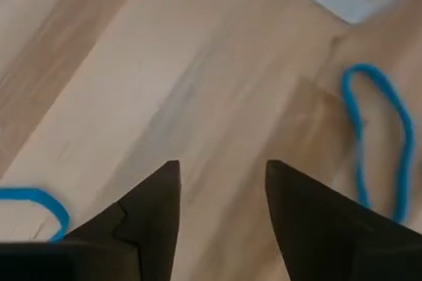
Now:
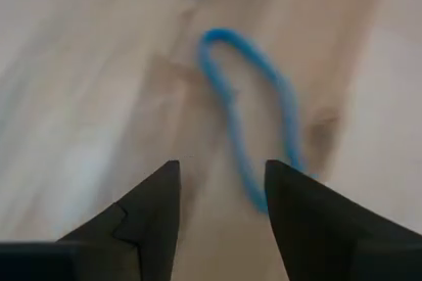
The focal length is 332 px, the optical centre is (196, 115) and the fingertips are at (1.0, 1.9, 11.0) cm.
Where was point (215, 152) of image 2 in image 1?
[339, 170]
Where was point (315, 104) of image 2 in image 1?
out of view
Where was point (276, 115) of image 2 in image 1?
[396, 147]
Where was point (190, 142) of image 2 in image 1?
[320, 158]
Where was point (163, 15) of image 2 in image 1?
[316, 40]
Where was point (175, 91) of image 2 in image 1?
[315, 112]
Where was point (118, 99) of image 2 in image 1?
[268, 112]
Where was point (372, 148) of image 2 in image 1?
out of view
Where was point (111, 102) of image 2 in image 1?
[262, 114]
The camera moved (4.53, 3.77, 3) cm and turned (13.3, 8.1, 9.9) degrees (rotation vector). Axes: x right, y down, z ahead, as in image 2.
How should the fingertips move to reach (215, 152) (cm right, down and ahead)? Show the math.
Same point in image 1: (339, 170)
Lens distortion: small
Corrected for the turn = (339, 170) rotated by (-13.3, -8.1, -9.9) degrees = (307, 226)
Disparity in x = 307 - 215 = 92 px
Pixels from centre = 307 - 196 = 111 px
Depth = (focal length * move right - pixels from centre * move ahead) / disparity = (332 * 4.53 - 111 * 3) / 92 = (1503.96 - 333) / 92 = 1170.96 / 92 = 12.7 cm
Right of the camera = (x - centre x) * depth / focal length = (215 - 196) * 12.7 / 332 = 0.7 cm
Down from the camera = (y - centre y) * depth / focal length = (152 - 115) * 12.7 / 332 = 1.4 cm
From the fingertips = (right, down, depth) - fingertips = (0.7, 1.4, 12.7) - (1.0, 1.9, 11.0) = (-0.3, -0.5, 1.7) cm
Between the fingers? no
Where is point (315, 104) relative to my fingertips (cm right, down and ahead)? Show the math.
Same point in image 1: out of view, so can't triangulate
Depth ~ 13.8 cm
Right of the camera = (x - centre x) * depth / focal length = (315 - 196) * 13.8 / 332 = 4.9 cm
Down from the camera = (y - centre y) * depth / focal length = (104 - 115) * 13.8 / 332 = -0.5 cm
From the fingertips = (right, down, depth) - fingertips = (4.9, -0.5, 13.8) - (1.0, 1.9, 11.0) = (3.9, -2.4, 2.8) cm
Between the fingers? no
